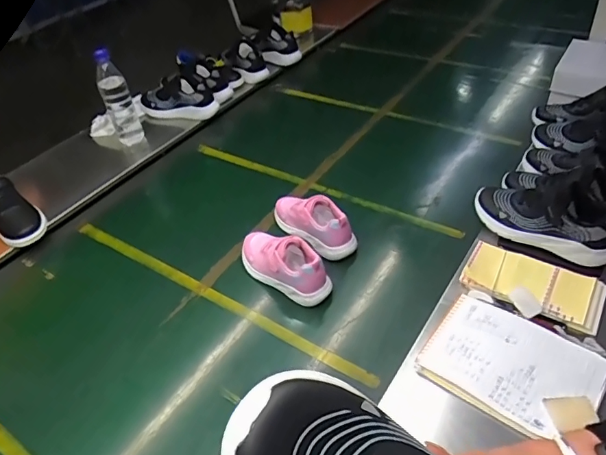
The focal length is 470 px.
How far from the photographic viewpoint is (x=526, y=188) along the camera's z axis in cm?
80.2

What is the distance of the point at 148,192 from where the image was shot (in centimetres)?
109.3

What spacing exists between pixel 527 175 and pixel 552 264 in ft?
0.67

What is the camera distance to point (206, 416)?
652 mm

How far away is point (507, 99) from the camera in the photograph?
1166 mm

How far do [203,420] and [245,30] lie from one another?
6.345 feet

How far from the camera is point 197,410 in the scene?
65.1 cm

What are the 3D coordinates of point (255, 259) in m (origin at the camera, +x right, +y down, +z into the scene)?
(-0.084, 0.056, 0.819)

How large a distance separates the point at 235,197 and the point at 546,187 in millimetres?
641

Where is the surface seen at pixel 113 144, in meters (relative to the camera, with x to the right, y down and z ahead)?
(-0.487, -0.212, 1.199)

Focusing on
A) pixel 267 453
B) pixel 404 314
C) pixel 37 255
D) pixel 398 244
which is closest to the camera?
pixel 267 453

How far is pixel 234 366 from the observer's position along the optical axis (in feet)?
2.34

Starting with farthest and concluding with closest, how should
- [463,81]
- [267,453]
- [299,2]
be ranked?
[299,2] > [463,81] > [267,453]

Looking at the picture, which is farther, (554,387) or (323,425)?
(554,387)

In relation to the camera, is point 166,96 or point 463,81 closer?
point 166,96

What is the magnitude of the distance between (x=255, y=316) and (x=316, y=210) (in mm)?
221

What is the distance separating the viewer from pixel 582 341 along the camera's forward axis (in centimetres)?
64.3

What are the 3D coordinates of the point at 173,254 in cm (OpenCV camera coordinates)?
(-29.6, 6.2, 106.3)

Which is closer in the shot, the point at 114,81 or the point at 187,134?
the point at 114,81

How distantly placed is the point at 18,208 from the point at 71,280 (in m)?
0.18

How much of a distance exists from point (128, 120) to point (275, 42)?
1.643 ft

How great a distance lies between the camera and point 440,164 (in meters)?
1.03

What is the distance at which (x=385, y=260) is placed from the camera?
84.2 cm
